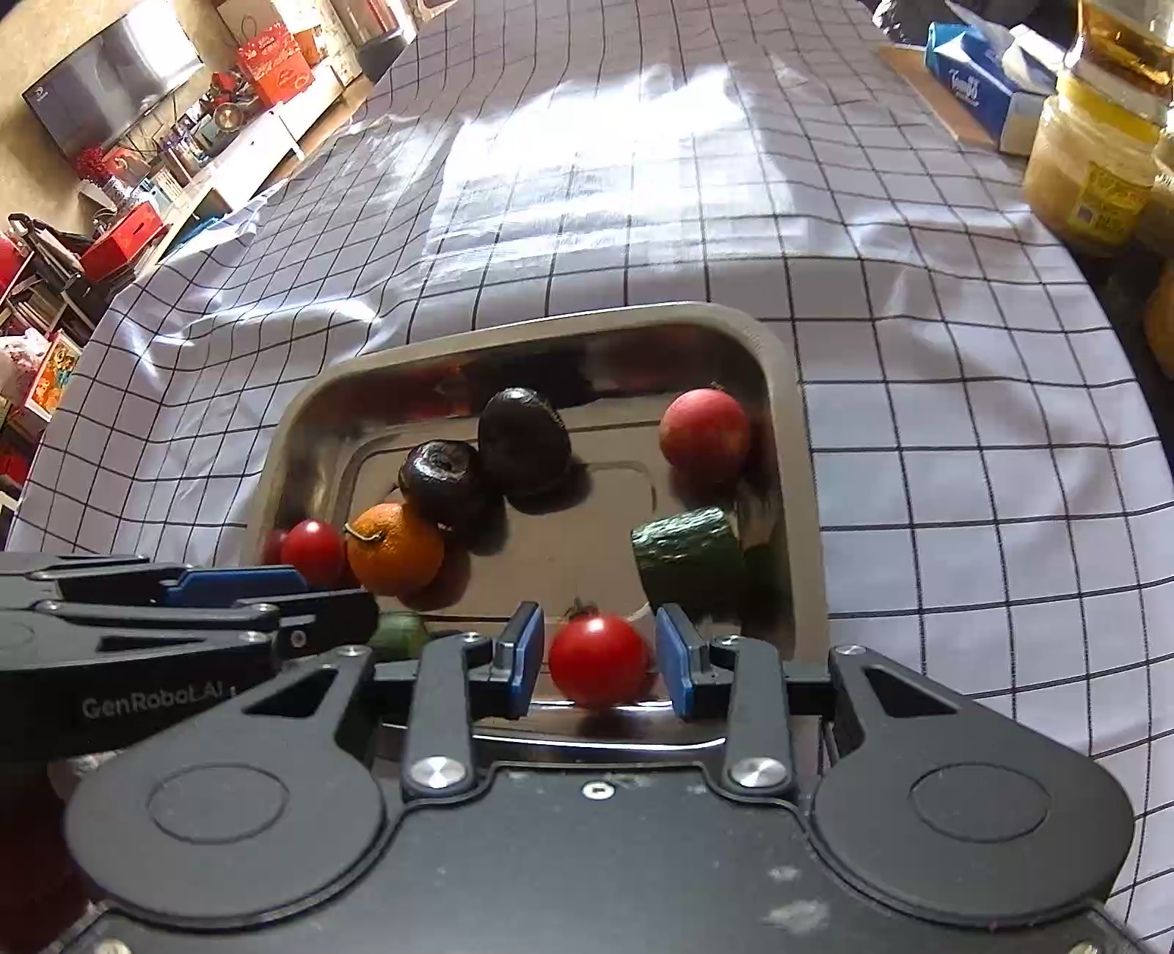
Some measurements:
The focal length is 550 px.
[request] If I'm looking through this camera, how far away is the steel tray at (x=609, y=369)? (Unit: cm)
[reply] 23.6cm
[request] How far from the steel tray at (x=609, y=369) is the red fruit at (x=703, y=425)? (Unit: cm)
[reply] 5.9cm
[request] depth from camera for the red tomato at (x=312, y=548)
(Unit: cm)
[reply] 22.1cm
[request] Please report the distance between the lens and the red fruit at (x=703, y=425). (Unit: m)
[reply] 0.197m
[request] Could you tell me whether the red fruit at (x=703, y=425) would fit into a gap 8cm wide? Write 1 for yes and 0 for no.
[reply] 1
